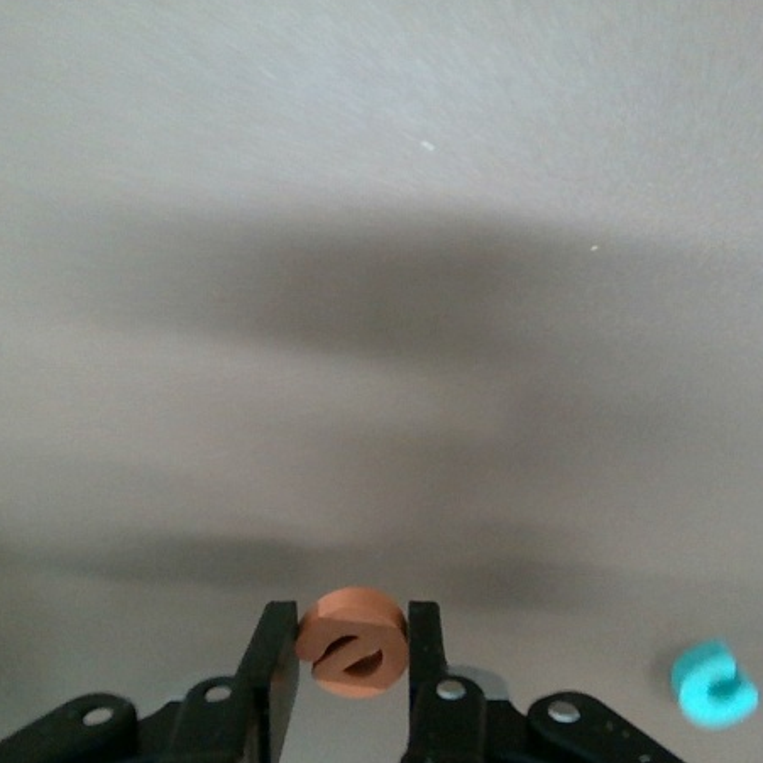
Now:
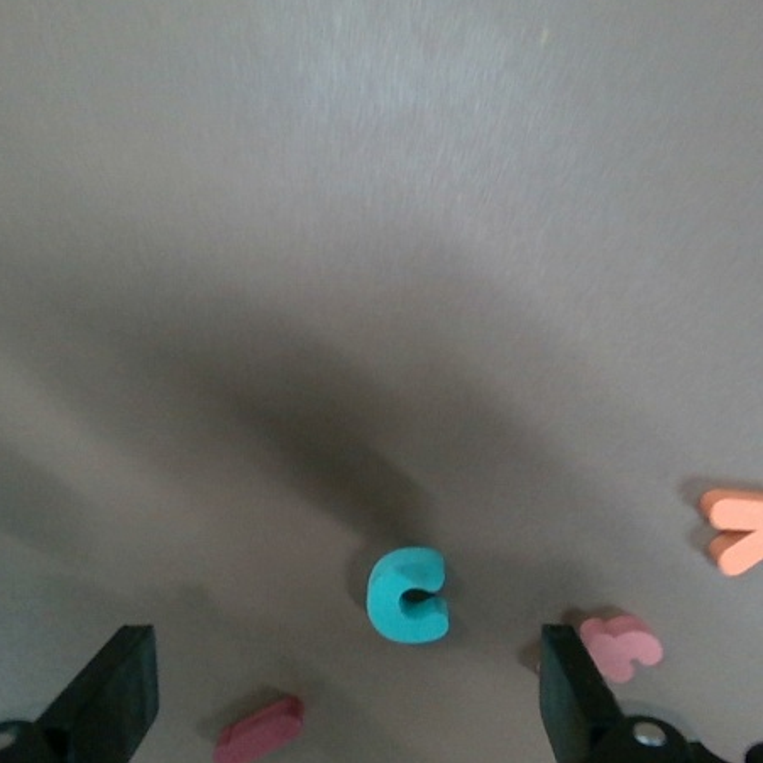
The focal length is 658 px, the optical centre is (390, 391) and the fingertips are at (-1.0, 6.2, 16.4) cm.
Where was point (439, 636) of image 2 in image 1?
[749, 711]
